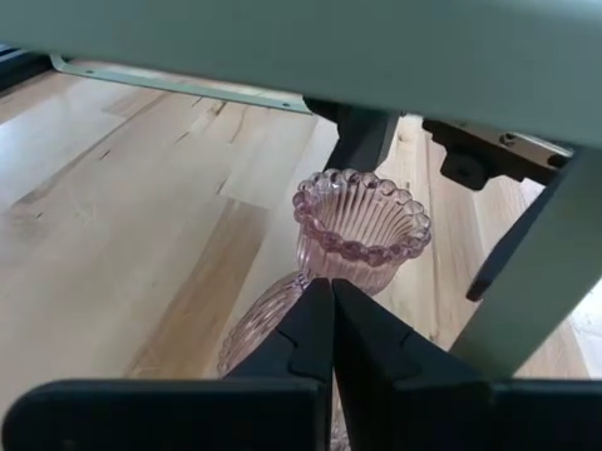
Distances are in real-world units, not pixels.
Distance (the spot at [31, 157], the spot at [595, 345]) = 36 cm.
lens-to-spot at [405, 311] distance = 22 cm.
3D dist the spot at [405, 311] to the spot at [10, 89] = 35 cm.
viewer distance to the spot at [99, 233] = 22 cm.
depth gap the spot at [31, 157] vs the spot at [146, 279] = 6 cm.
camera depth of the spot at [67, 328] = 18 cm.
